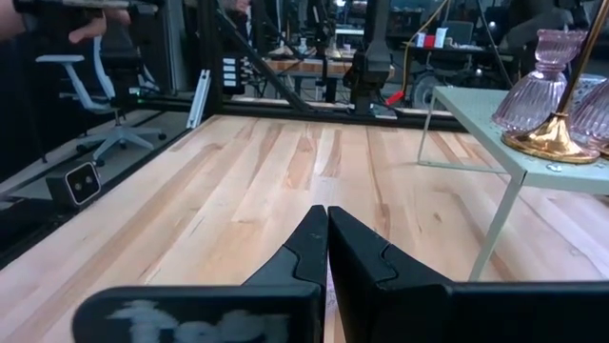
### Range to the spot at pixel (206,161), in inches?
20.4 in

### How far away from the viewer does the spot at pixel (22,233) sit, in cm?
33.5 cm

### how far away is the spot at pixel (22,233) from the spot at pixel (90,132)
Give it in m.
2.719 m

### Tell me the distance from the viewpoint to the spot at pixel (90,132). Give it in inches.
101.7 in

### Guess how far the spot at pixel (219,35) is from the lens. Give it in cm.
68.7 cm

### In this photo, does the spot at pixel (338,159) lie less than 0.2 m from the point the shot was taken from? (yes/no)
no

